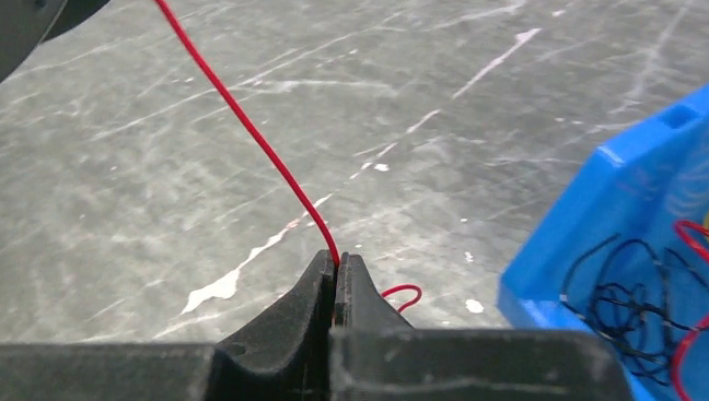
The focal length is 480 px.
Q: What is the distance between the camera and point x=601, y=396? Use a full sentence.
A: From where the picture was taken, point x=601, y=396 is about 31 millimeters away.
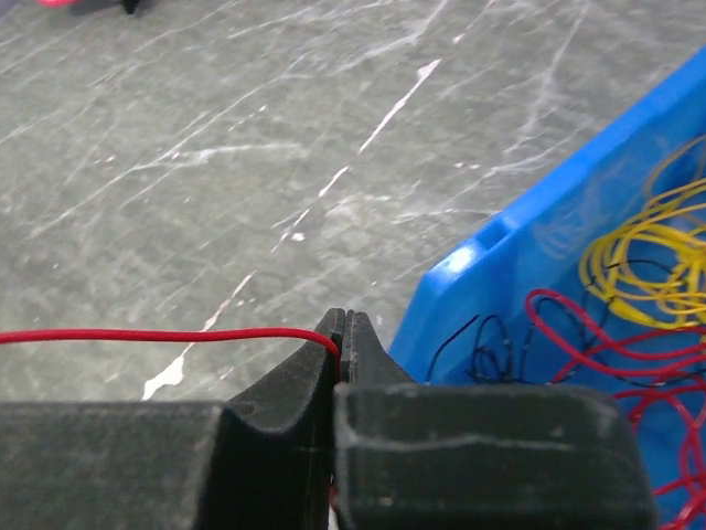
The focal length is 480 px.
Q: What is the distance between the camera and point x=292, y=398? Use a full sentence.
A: From where the picture was taken, point x=292, y=398 is about 80 millimeters away.
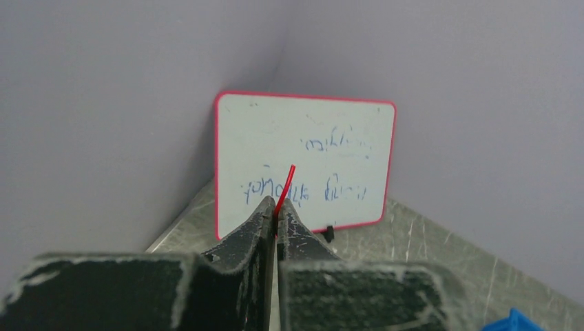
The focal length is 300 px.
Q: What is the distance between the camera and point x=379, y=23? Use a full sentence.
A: From where the picture was taken, point x=379, y=23 is about 648 millimeters away.
